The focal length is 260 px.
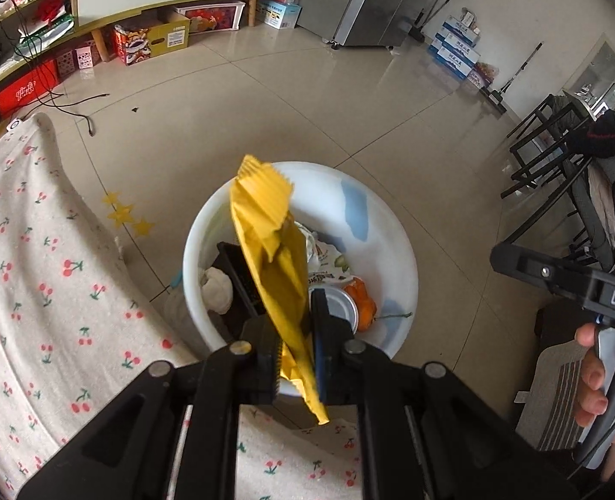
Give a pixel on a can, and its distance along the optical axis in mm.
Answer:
(339, 305), 190 mm

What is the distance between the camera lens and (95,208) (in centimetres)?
42.3

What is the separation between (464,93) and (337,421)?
244.0cm

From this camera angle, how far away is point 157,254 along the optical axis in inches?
17.49

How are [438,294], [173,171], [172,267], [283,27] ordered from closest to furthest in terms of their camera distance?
1. [172,267]
2. [173,171]
3. [438,294]
4. [283,27]

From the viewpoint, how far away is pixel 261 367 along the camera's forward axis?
75mm

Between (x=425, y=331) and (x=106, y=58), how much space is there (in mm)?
1395

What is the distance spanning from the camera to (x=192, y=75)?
676mm

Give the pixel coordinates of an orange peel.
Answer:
[362, 305]

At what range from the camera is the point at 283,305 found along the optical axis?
3.20 inches

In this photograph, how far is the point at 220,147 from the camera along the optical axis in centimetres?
58.9

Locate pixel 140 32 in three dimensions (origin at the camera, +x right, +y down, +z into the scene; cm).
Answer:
(-57.7, -74.3, 53.1)

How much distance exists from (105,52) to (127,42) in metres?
0.146

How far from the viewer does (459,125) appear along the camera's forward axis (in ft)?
3.964

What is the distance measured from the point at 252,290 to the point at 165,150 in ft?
1.702

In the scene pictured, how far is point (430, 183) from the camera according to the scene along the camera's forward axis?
0.816 metres

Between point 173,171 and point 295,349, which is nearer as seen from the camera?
point 295,349

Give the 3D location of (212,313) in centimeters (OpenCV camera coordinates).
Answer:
(-6.9, 4.8, 18.3)

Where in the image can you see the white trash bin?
(399, 236)

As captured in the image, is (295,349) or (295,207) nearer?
(295,349)
